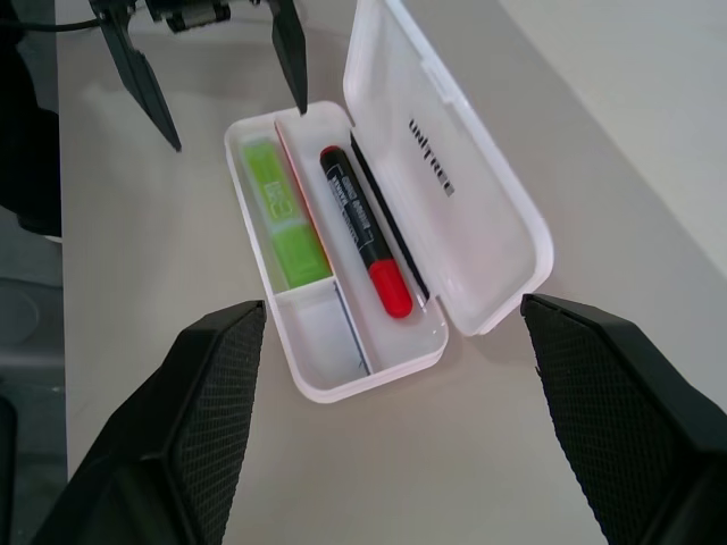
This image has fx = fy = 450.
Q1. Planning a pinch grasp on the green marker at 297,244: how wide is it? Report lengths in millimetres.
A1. About 23 millimetres

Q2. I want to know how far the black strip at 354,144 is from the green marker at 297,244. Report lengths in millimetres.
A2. About 89 millimetres

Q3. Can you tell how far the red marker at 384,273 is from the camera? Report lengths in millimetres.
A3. About 256 millimetres

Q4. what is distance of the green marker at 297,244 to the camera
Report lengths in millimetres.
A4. About 265 millimetres

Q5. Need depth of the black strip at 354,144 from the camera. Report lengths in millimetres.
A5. About 307 millimetres

